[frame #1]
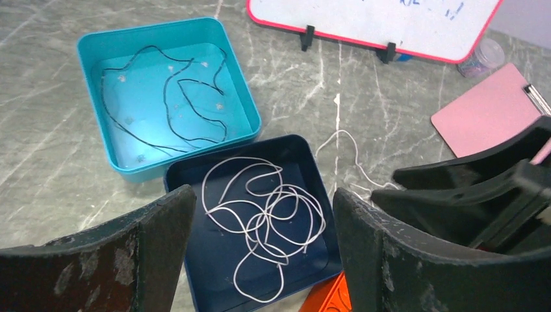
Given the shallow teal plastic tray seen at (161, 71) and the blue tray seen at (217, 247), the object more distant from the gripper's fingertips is the shallow teal plastic tray.
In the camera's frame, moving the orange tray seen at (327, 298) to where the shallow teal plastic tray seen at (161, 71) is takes 0.23 meters left, 0.29 meters up and 0.08 meters forward.
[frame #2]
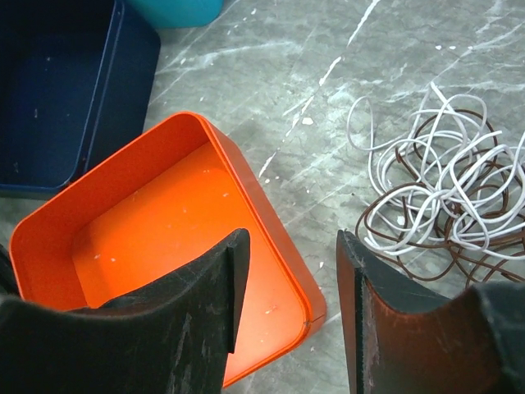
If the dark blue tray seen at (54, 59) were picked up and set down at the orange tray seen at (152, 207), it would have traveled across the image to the right.
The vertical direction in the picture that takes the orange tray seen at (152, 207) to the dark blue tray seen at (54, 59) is up.
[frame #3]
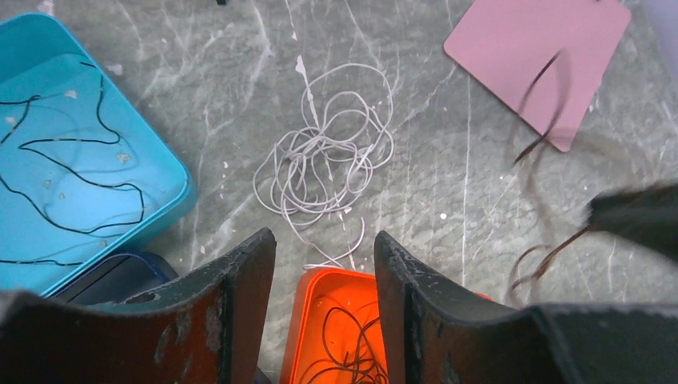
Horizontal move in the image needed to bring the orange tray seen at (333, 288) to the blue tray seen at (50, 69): left.
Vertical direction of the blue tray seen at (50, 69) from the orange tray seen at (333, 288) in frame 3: up
